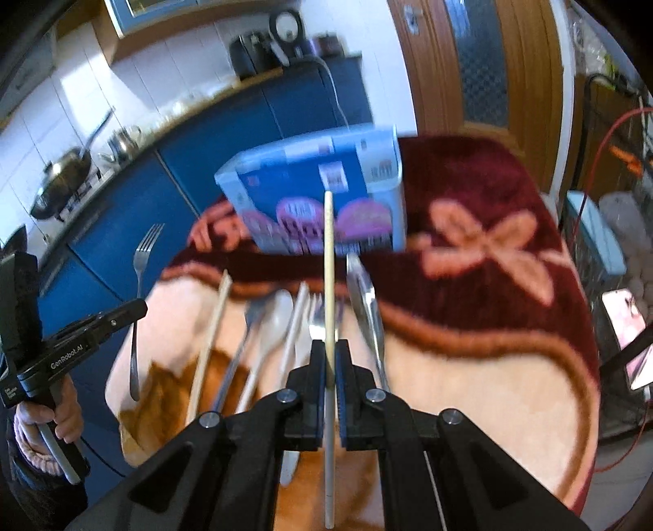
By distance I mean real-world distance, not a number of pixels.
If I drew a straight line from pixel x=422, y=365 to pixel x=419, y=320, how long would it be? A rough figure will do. 4 centimeters
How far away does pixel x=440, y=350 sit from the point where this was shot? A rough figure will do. 17 centimeters
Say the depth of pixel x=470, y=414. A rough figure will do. 14 centimeters
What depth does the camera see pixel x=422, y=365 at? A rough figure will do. 17 centimeters
